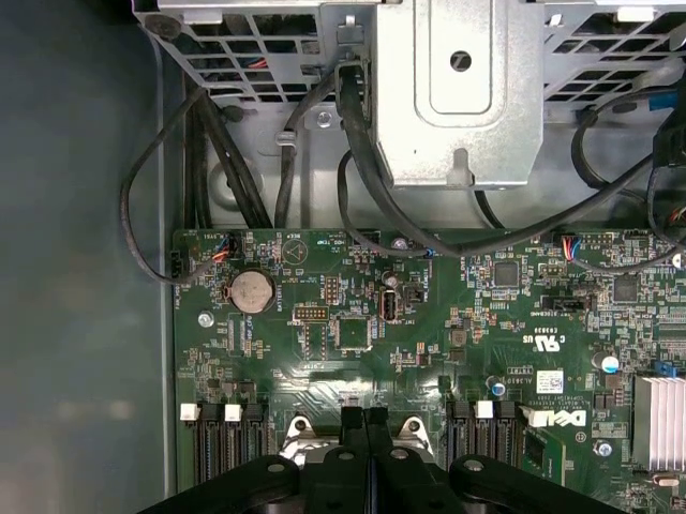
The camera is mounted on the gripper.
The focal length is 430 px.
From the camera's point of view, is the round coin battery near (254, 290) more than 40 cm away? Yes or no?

no

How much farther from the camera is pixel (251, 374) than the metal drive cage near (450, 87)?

8.7 cm

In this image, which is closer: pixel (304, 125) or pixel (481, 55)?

pixel (481, 55)

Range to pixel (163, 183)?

20.0 cm

